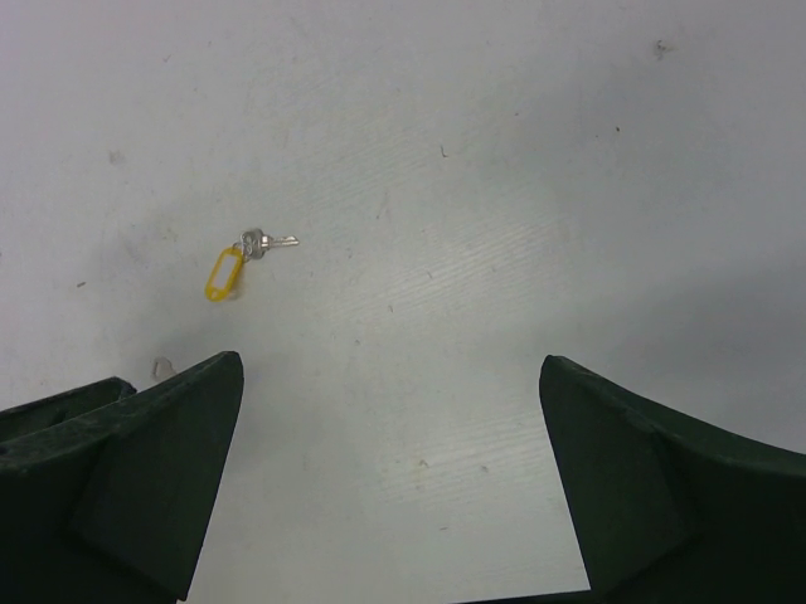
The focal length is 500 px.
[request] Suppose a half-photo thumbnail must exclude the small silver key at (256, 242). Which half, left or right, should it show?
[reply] right
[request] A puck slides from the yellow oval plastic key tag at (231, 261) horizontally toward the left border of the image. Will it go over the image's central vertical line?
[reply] no
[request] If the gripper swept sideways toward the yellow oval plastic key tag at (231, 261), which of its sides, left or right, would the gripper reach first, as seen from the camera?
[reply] right
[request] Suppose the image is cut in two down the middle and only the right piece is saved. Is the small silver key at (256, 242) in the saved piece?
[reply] no
